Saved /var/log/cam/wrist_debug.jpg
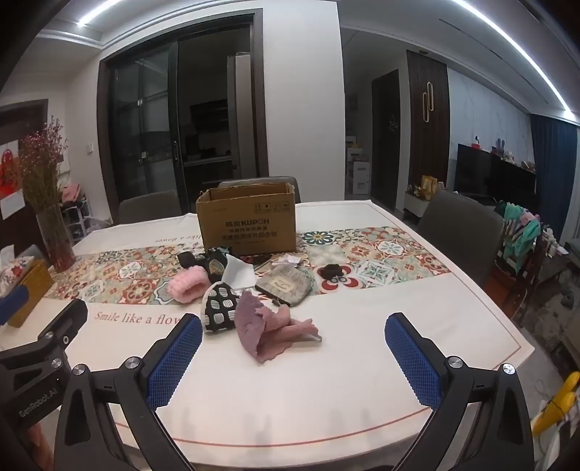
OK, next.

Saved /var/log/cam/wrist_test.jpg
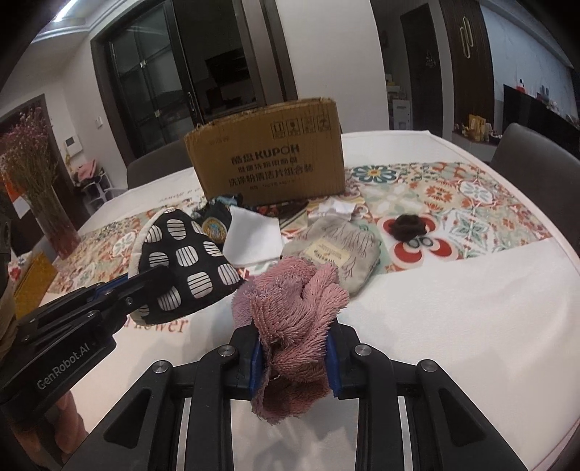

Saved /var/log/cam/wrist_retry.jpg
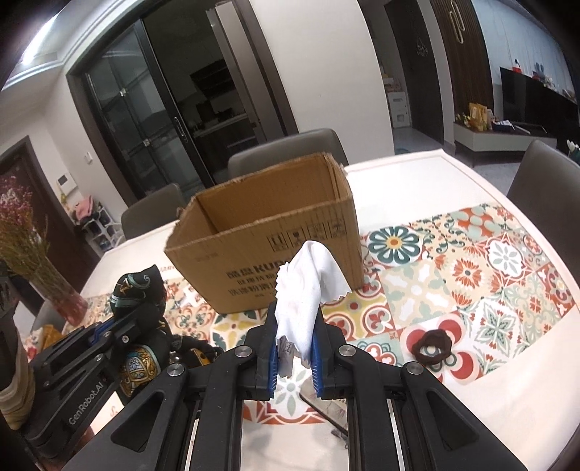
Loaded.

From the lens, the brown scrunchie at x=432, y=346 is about 20.9 cm away.
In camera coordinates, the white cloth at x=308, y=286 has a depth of 10.7 cm.
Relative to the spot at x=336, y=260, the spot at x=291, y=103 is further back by 85.9 cm.
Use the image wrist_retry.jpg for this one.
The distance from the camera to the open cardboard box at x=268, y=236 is 22.9 cm.
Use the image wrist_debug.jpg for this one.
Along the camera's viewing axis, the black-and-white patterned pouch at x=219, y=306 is 34.3 cm out.
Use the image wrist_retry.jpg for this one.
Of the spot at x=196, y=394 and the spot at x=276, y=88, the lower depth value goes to the spot at x=196, y=394.
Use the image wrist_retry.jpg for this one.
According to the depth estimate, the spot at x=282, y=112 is 115.8 cm from the camera.
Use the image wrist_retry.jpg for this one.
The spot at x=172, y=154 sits 142.2 cm from the camera.
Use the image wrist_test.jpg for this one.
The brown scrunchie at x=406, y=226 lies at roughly 23.7 cm from the camera.
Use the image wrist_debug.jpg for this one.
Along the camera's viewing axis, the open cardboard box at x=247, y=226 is 51.6 cm out.
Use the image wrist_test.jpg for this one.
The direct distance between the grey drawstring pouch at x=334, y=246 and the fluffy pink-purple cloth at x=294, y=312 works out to 16.5 cm.
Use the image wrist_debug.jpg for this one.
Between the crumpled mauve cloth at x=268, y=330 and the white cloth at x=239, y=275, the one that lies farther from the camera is the white cloth.
